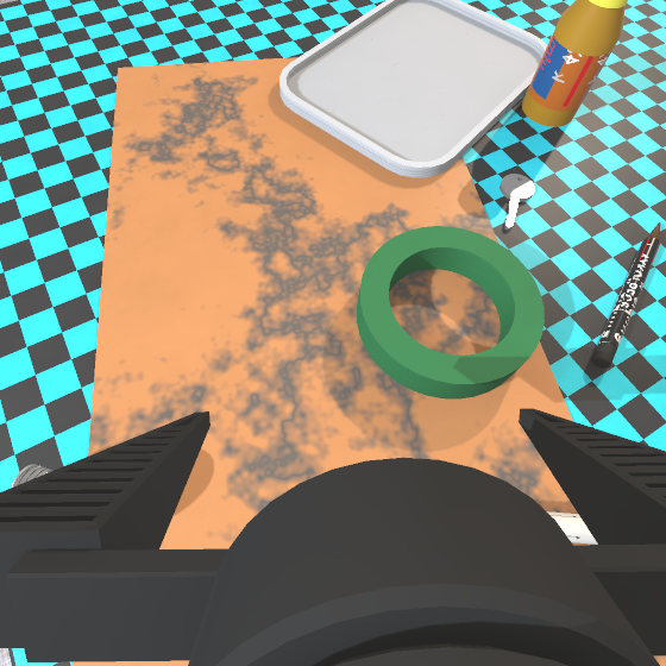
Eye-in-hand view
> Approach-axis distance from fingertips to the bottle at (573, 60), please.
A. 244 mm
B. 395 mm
A. 244 mm
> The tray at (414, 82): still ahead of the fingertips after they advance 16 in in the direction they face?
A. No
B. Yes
A. No
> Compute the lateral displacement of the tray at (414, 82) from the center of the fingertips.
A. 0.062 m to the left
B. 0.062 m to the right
B. 0.062 m to the right
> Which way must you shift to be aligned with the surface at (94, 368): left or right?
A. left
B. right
A. left
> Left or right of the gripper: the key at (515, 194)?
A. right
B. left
A. right
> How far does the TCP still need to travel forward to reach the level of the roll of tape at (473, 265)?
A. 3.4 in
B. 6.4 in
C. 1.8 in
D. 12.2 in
B. 6.4 in
